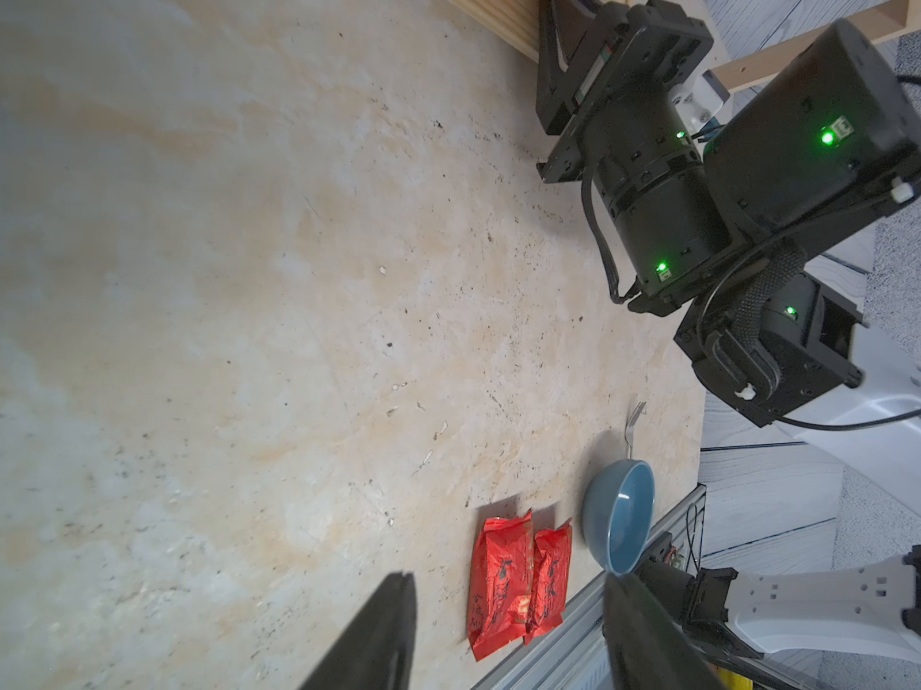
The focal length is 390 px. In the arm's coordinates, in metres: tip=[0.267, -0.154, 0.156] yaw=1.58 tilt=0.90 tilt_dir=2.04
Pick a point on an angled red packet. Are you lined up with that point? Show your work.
Angled red packet: pixel (499, 597)
Where the gripper would land if it went straight down: (280, 453)
Error right in the image ~ 0.140 m
Error up in the image ~ -0.137 m
Image right, in the arm's axes = (cos(yaw), sin(yaw)) = (cos(1.58), sin(1.58)) = (-0.009, 1.000)
Image up, in the arm's axes = (-sin(yaw), cos(yaw)) = (-1.000, -0.009)
Move = error right * image right + error up * image up = 0.140 * (-0.009, 1.000) + (-0.137) * (-1.000, -0.009) = (0.136, 0.141) m
New position = tip + move = (0.267, -0.154) + (0.136, 0.141) = (0.403, -0.013) m
Distance to move = sqrt(0.136**2 + 0.141**2) = 0.196 m
Lined up (within 0.02 m)? 0.196 >= 0.02, so no
